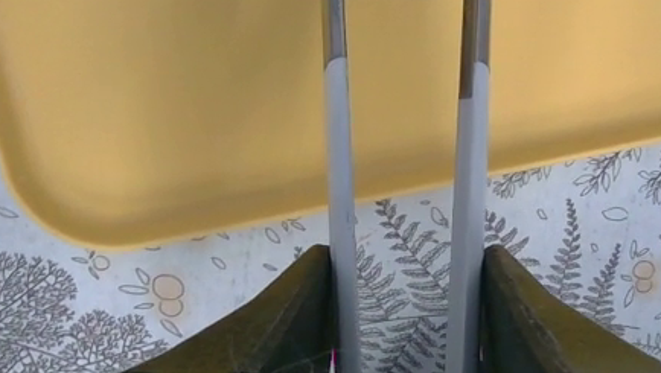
| the point at (542, 162) camera depth | 0.224 m. |
| the point at (226, 86) camera depth | 0.231 m. |
| the point at (198, 151) camera depth | 0.235 m. |
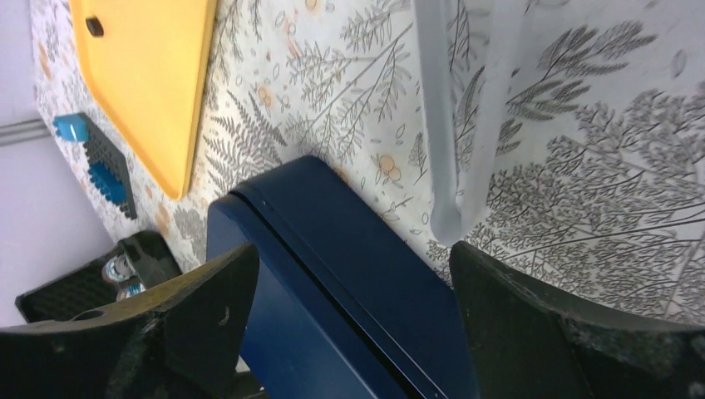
| the point at (668, 124) camera depth | 0.119 m. |
| the point at (249, 296) camera depth | 0.136 m. |
| the point at (265, 293) camera depth | 0.209 m. |
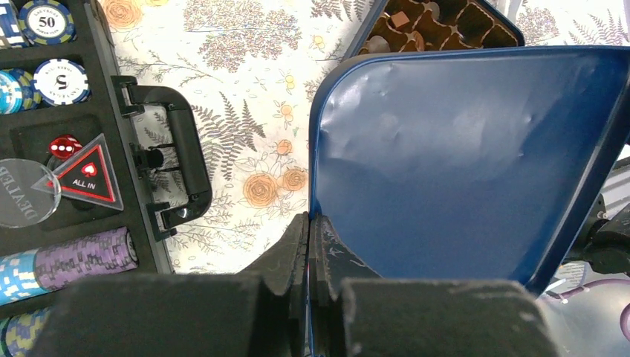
| the point at (515, 153) camera depth | 0.165 m. |
| the point at (556, 332) camera depth | 0.487 m. |
| the point at (363, 27) camera depth | 0.362 m. |
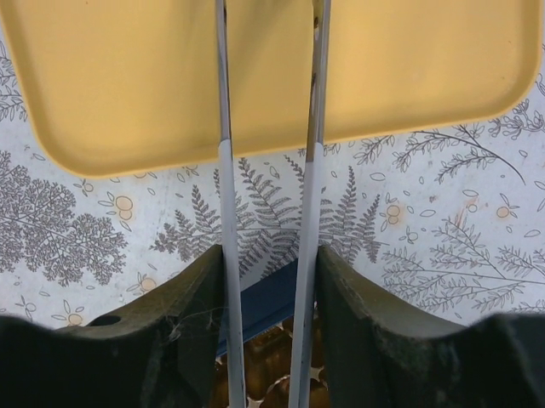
| the point at (82, 39) camera depth | 0.218 m. |
| the point at (412, 223) camera depth | 0.256 m. |
| the point at (406, 213) camera depth | 0.254 m. |
